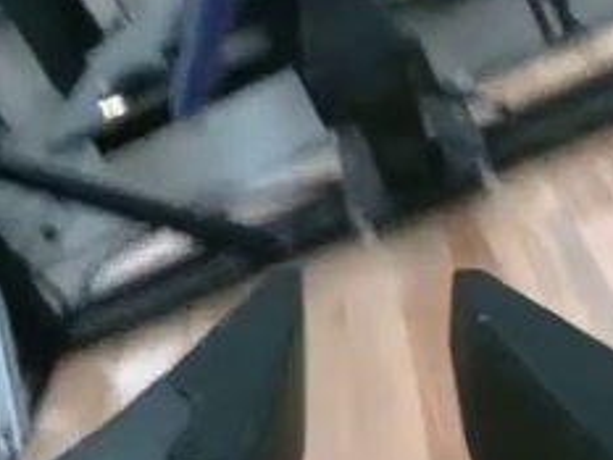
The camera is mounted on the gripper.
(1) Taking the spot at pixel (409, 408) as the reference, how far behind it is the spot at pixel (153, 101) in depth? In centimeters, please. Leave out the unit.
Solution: 62.6
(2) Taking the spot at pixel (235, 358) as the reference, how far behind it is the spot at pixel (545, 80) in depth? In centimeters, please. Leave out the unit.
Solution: 67.7
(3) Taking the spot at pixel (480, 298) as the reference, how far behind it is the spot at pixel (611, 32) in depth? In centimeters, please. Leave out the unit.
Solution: 68.3
